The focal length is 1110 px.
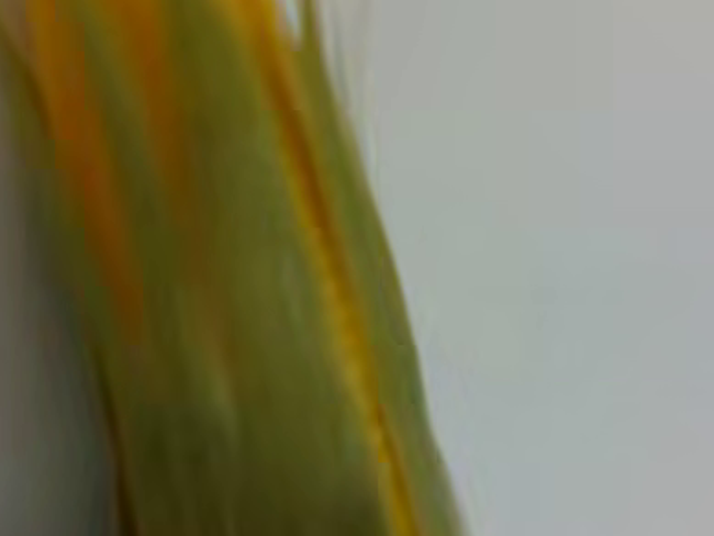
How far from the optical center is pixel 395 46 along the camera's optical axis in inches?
8.26

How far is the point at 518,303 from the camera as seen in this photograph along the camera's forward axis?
21.4 centimetres

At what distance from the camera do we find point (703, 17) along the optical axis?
26.5 centimetres

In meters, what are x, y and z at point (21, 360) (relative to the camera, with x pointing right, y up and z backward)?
(-0.048, -0.013, -0.161)

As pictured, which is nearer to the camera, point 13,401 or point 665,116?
point 13,401

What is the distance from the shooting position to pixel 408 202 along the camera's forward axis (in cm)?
20.4

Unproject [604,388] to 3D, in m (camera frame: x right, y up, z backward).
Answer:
(0.050, -0.024, -0.223)

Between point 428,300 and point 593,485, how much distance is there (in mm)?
52

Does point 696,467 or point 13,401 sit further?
point 696,467

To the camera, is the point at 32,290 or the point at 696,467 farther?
the point at 696,467

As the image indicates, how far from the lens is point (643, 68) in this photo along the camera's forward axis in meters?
0.25

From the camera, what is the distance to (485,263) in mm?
212

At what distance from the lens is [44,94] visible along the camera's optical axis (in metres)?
0.16

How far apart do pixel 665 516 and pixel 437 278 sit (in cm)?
7.2

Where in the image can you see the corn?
(252, 391)

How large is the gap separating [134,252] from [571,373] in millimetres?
100

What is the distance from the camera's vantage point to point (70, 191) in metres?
0.16

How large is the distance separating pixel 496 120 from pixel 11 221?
9.8 cm
